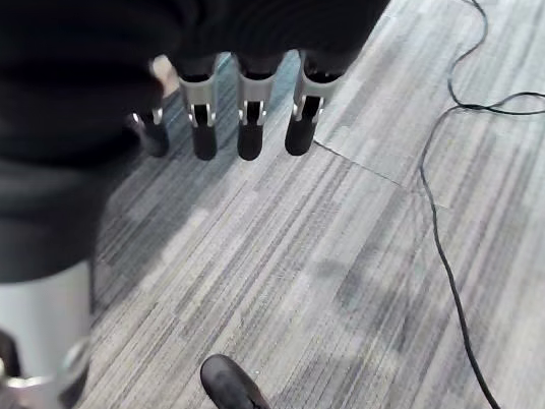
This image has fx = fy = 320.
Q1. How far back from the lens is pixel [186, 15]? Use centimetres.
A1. about 6.2 cm

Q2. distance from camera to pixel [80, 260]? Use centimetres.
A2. about 6.8 cm

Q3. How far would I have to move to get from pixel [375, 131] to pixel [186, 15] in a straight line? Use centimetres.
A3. about 71.4 cm

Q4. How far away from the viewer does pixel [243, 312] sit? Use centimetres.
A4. about 55.7 cm

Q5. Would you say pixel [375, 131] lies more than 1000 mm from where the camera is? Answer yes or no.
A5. no

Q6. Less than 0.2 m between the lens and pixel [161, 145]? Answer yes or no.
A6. yes

